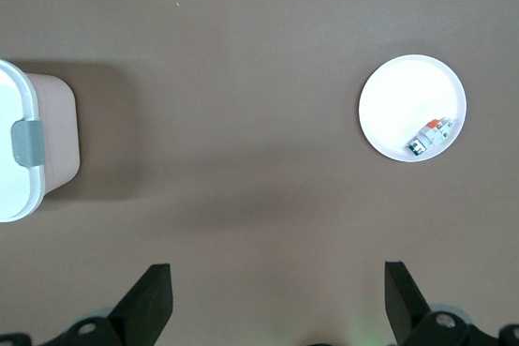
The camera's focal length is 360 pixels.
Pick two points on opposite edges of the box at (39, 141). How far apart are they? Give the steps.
True size ≈ 20.2 cm
Edge pixels: (39, 75), (39, 203)
Size in the image = 203 - 75 = 128 px
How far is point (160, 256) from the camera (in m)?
0.69
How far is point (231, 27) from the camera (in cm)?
62.5
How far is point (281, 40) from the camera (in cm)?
62.6
